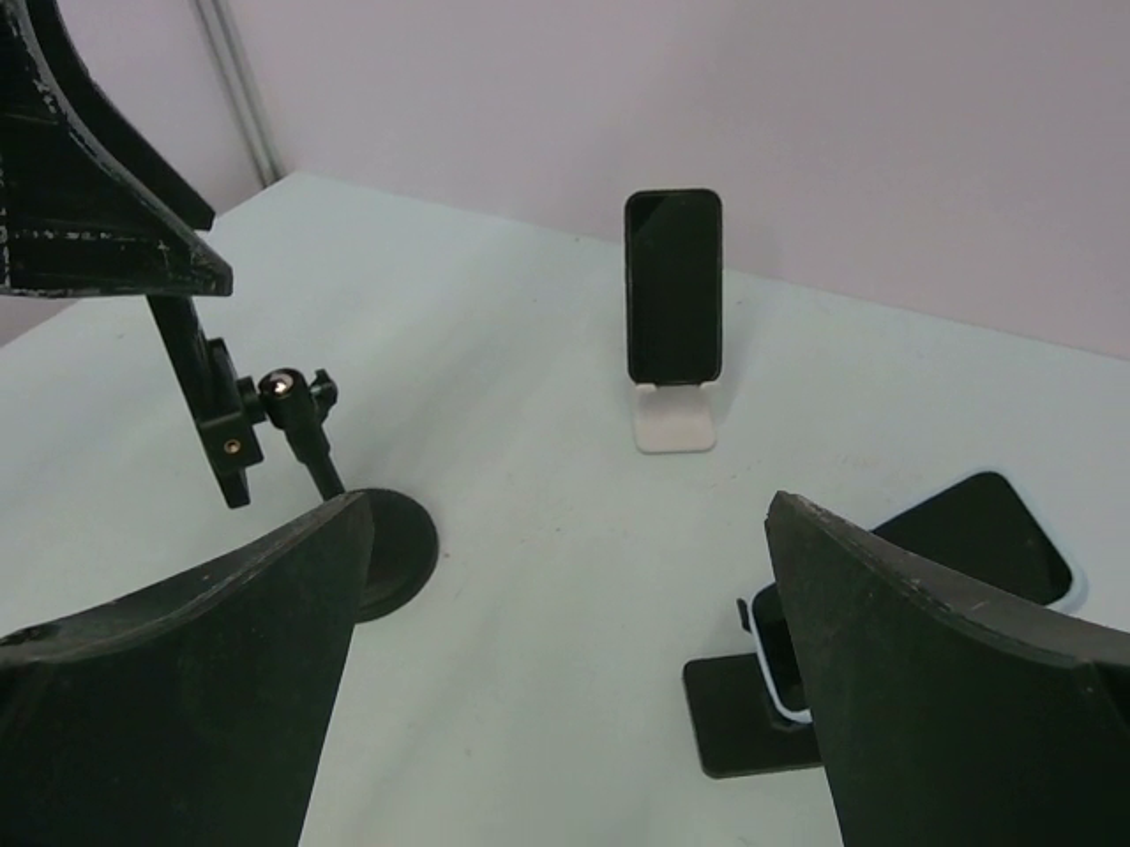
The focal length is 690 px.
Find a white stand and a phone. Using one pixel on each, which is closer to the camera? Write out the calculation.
White stand: at (673, 415), depth ≈ 59.2 cm
Phone: at (673, 228), depth ≈ 52.2 cm
Comparison: 52.2 < 59.2
Answer: phone
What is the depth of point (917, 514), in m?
0.33
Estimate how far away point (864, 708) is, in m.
0.10
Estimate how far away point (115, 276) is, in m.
0.27
